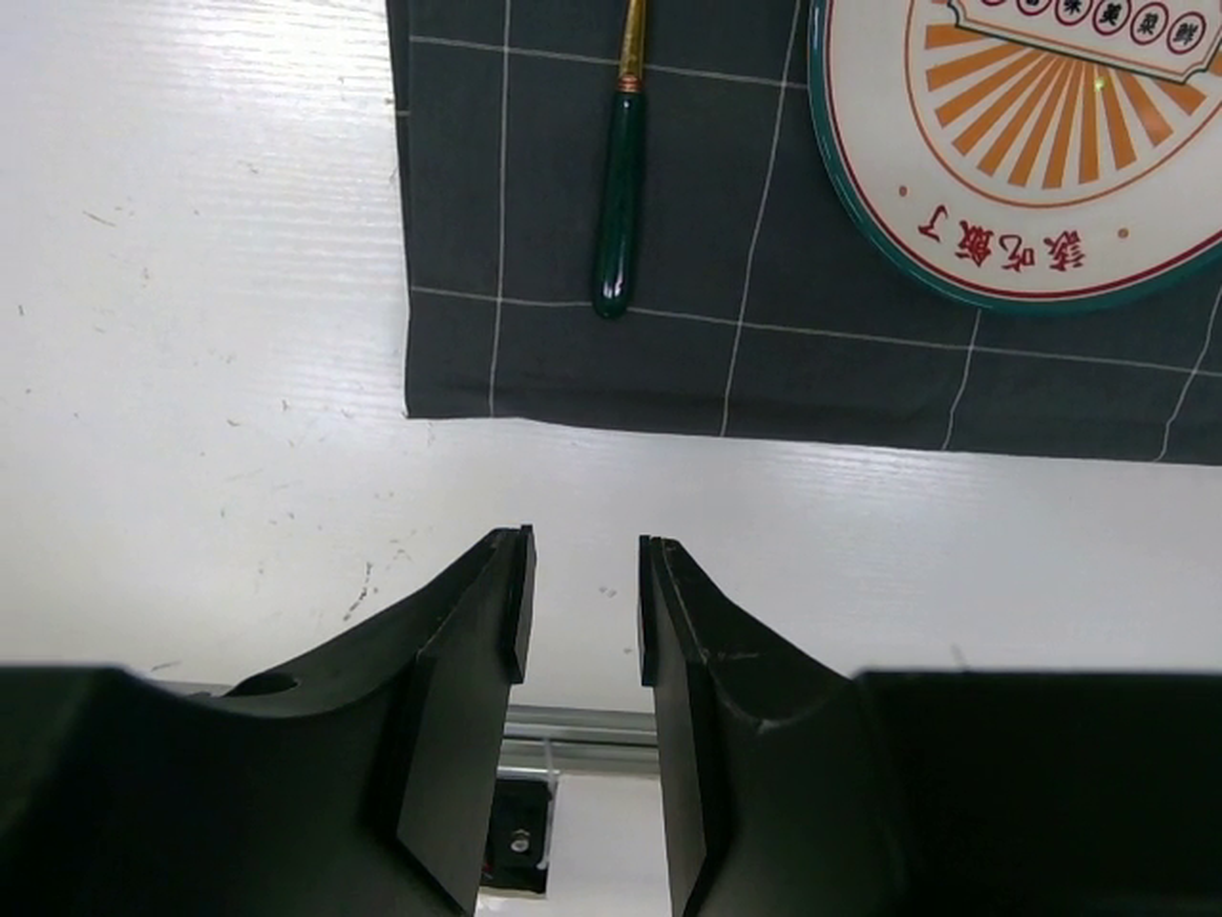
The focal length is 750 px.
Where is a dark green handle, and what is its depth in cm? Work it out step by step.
Position in the image: (625, 151)
Opposite edges: (611, 318), (629, 91)
Size in the image = √((629 - 611)² + (318 - 91)²) = 228 px
Physical size ≈ 8.1 cm
Depth = focal length · physical size / size in the image = 750 · 8.1 / 228 = 26.6 cm
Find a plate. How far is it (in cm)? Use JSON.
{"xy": [1024, 148], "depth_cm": 27.0}
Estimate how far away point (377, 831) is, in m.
0.067
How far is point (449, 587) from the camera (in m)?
0.112
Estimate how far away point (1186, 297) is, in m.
0.301
